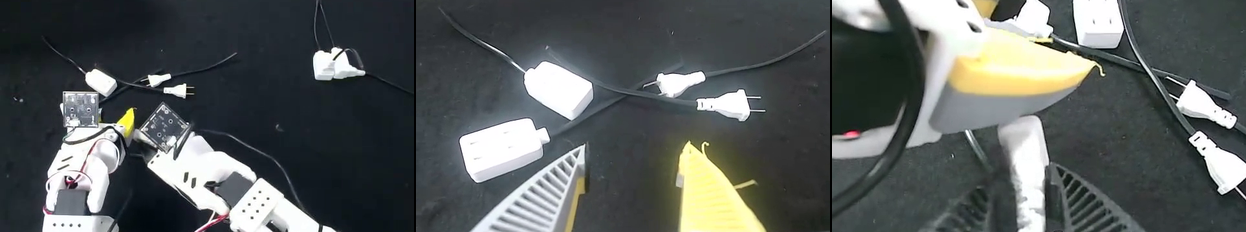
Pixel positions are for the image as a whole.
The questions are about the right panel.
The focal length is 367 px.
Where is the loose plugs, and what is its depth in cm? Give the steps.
Position in the image: (1203, 104)
Edge pixels: (1187, 115), (1206, 93)
Apparent size = sqrt((1206 - 1187)^2 + (115 - 93)^2) = 29 px
True size ≈ 1.9 cm
Distance = focal length * true size / apparent size = 367 * 1.9 / 29 = 24.0 cm
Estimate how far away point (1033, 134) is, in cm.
13.6
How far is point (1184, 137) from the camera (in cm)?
23.6
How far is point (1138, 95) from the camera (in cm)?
24.7
